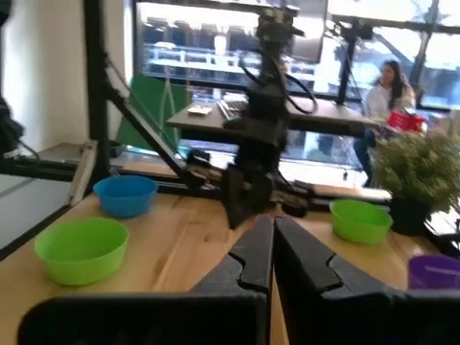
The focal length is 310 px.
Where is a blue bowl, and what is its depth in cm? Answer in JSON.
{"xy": [127, 199], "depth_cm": 58.0}
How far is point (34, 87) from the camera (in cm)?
306.2
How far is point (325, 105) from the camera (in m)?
1.489
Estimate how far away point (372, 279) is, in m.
0.063
